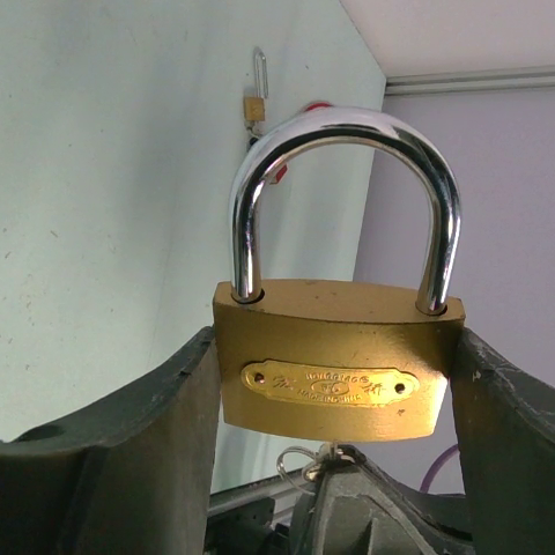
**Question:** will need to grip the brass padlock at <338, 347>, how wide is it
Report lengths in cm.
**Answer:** approximately 5.5 centimetres

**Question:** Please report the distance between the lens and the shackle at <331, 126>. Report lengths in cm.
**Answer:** approximately 10.4 centimetres

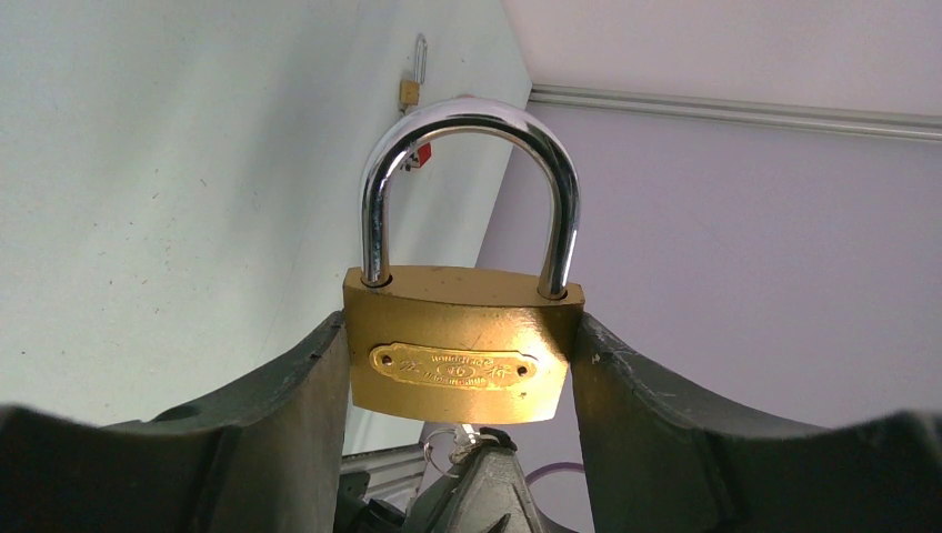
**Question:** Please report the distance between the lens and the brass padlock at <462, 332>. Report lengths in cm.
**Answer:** approximately 13.1 centimetres

